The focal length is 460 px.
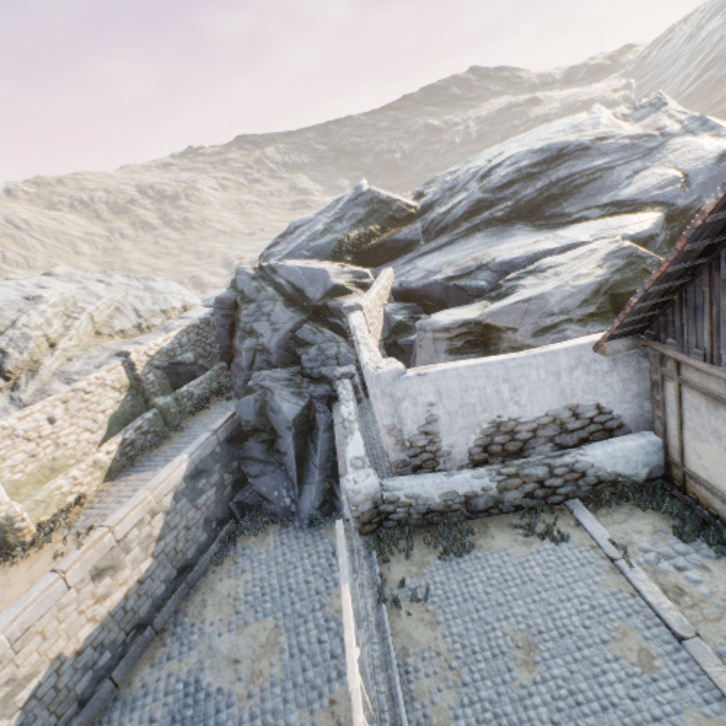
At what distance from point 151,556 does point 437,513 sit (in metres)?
8.76

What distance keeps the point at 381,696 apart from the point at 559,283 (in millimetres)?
9616

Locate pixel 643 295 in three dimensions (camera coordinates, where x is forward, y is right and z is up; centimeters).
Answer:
(638, 389, 95)

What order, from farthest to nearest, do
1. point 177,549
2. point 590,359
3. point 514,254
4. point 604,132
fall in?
point 604,132 > point 514,254 > point 177,549 > point 590,359

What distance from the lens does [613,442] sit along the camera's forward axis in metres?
8.81

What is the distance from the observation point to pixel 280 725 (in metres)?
10.0

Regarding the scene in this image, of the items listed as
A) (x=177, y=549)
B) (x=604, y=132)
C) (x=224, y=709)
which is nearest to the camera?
(x=224, y=709)

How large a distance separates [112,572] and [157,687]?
290 cm

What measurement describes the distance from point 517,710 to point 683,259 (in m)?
6.02

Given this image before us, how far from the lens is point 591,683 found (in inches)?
242

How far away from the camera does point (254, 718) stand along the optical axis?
1033 cm

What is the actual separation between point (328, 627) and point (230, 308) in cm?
1279

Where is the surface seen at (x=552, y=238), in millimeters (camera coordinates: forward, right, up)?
(16619, 6883, 4543)

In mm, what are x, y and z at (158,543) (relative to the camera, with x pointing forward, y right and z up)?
(13607, -5832, -5130)

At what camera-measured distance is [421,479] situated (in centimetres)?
927

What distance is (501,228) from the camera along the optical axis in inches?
779

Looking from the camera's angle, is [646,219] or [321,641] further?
[646,219]

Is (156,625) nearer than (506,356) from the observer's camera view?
No

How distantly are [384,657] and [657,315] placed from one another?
6.63 m

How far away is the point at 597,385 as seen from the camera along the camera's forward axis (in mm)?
8658

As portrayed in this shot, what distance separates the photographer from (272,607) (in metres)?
12.9

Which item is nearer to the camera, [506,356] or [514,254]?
[506,356]

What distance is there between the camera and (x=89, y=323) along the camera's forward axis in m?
22.4
